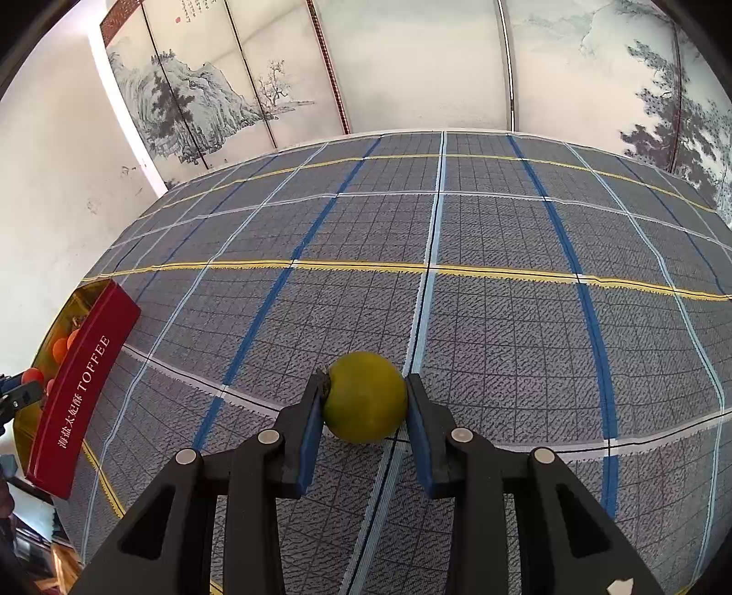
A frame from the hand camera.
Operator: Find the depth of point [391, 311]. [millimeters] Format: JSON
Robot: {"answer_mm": 159}
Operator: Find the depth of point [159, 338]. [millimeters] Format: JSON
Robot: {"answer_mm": 192}
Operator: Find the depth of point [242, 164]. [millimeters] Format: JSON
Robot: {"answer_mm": 502}
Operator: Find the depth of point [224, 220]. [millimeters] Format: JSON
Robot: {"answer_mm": 308}
